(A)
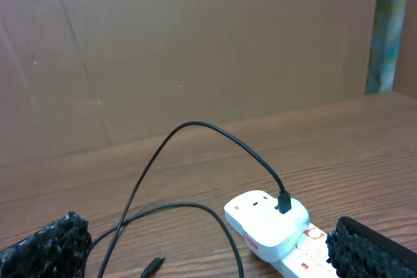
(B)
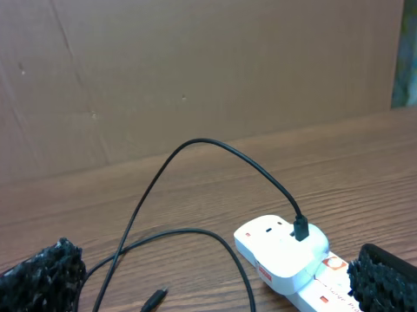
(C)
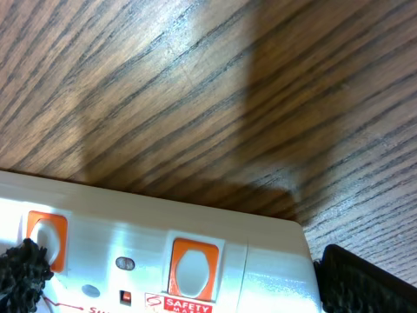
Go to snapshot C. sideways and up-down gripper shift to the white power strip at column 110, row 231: left: 2.4 cm, then up: 1.0 cm
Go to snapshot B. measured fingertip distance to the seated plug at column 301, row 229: 18.3 cm
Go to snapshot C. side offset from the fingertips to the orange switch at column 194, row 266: right: 0.3 cm
